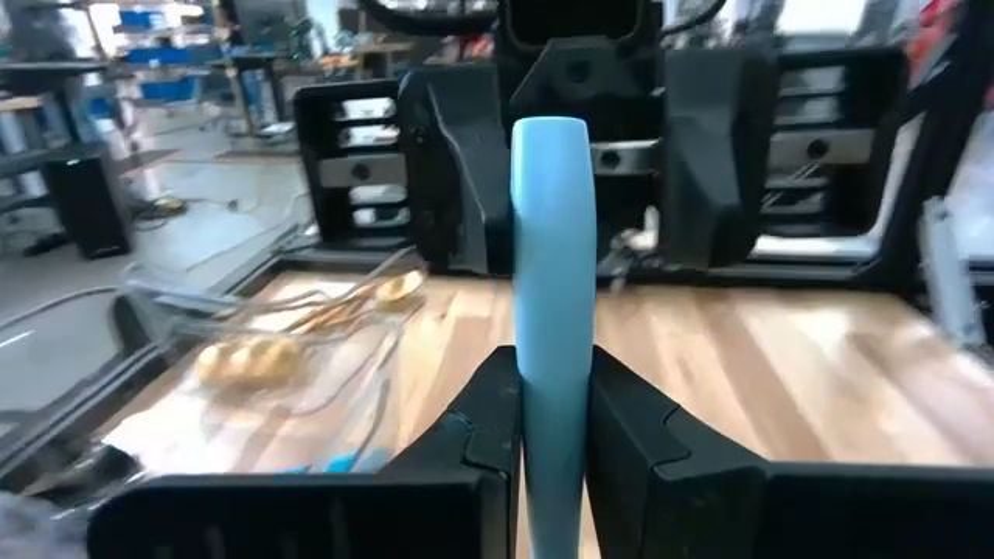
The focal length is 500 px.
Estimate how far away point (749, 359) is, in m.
0.46
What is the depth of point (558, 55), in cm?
16.0
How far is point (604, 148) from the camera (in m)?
0.16
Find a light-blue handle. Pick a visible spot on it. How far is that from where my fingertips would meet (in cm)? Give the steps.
Where the fingertips would meet: pixel (546, 371), depth ≈ 11.0 cm
Light-blue handle: pixel (550, 142), depth ≈ 8.5 cm
Ahead = object depth - fingertip depth = 8.5 - 11.0 = -2.5 cm
Right of the fingertips ≈ -0.2 cm
Down from the fingertips ≈ -4.3 cm
Distance = √(ahead² + right² + down²) = √((-2.5)² + (-0.2)² + (-4.3)²) = 5.0 cm
